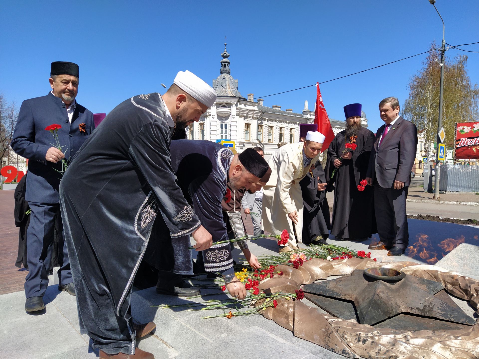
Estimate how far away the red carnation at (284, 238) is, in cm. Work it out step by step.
Opposite edges: (287, 230), (278, 245)
Physical size ~ 17.1 cm
Size in pixels = sqrt((287 - 278)**2 + (245 - 230)**2) = 17 px
Focal length ~ 350 px
Depth = focal length * physical size / size in pixels = 350 * 17.1 / 17 = 352.1 cm
